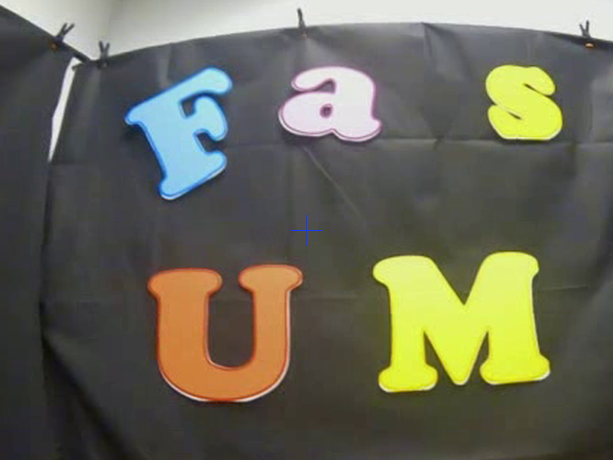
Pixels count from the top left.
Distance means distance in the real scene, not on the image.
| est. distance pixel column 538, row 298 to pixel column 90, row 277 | 95.9 centimeters |
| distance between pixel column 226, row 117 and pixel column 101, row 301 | 54.3 centimeters |
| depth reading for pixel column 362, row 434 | 78.6 centimeters |
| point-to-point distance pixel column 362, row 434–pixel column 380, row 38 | 106.8 centimeters |
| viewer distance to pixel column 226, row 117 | 105.5 centimeters |
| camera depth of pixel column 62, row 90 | 111.0 centimeters |
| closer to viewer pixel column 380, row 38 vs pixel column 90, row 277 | pixel column 90, row 277 |
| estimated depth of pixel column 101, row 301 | 91.7 centimeters |
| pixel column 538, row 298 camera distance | 85.8 centimeters |
